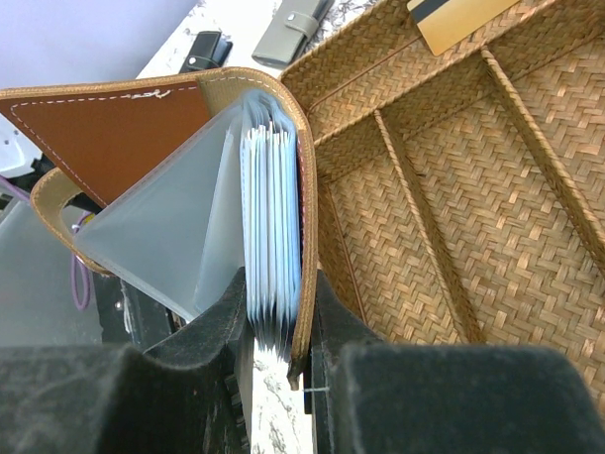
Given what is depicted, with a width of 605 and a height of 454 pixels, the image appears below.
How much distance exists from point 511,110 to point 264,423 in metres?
0.281

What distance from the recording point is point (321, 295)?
0.113m

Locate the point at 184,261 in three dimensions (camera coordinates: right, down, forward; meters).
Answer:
(-0.042, 0.012, 0.137)

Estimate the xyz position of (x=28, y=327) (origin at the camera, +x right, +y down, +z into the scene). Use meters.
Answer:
(-0.474, 0.174, 0.664)

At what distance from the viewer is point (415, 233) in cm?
32.0

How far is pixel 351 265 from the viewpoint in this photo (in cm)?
34.5

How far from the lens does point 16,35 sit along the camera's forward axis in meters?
0.654

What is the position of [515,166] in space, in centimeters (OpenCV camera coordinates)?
(16.1, -4.6, 29.1)

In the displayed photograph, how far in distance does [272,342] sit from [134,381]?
0.068 m

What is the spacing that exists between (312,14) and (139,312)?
42.7cm

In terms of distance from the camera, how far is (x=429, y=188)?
1.065ft

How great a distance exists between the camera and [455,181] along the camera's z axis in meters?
0.314

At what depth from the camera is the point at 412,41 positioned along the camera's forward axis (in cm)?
37.4

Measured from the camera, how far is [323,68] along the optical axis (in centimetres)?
38.8

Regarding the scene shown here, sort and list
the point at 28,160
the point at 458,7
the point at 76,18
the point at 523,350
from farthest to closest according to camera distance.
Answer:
the point at 76,18
the point at 28,160
the point at 458,7
the point at 523,350

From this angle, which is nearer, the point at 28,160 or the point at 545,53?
the point at 545,53

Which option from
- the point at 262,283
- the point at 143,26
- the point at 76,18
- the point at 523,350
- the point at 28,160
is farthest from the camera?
the point at 143,26

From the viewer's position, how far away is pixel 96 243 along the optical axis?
144 millimetres

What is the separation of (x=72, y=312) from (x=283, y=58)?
48.7 centimetres

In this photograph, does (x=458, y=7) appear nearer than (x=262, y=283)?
No

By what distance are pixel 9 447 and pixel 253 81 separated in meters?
0.103

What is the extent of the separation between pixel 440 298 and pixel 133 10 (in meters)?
0.725

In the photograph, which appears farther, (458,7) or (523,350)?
(458,7)
